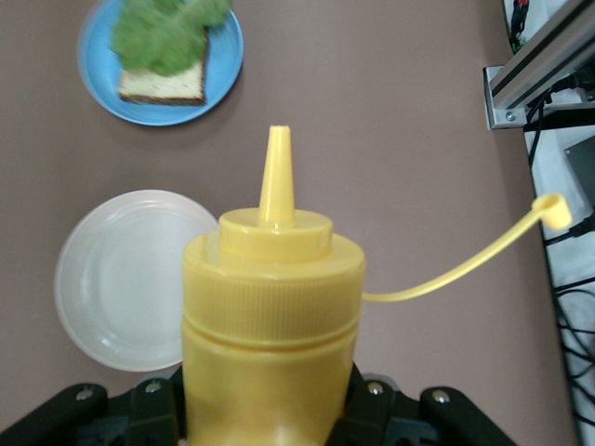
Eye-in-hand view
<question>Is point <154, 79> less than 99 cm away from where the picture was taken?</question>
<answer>yes</answer>
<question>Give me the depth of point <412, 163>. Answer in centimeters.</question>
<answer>44.1 cm or so.</answer>
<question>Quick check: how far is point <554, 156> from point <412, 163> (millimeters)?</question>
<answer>Approximately 183 mm.</answer>
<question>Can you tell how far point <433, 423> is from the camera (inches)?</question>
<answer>3.8 in from the camera.</answer>
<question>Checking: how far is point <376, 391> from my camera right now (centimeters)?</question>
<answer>Its depth is about 11.2 cm.</answer>
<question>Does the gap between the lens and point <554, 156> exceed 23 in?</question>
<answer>no</answer>
